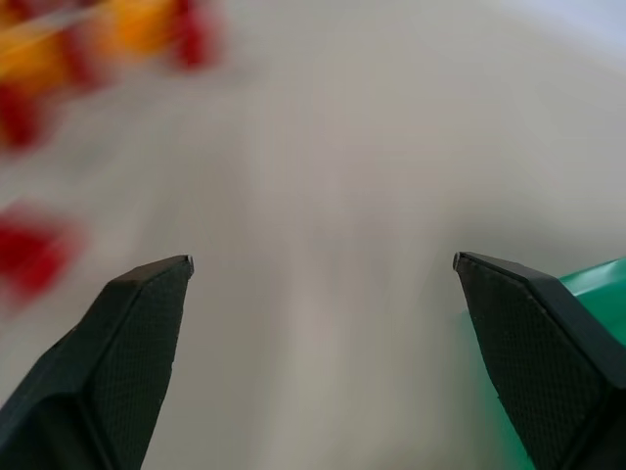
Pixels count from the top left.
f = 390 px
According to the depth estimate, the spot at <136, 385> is 69 millimetres from the camera.
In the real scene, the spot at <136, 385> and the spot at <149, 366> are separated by 6 millimetres, point to point.
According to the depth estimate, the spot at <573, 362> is 61 millimetres from the camera.
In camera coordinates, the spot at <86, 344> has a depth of 61 millimetres.
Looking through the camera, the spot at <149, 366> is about 74 millimetres away.
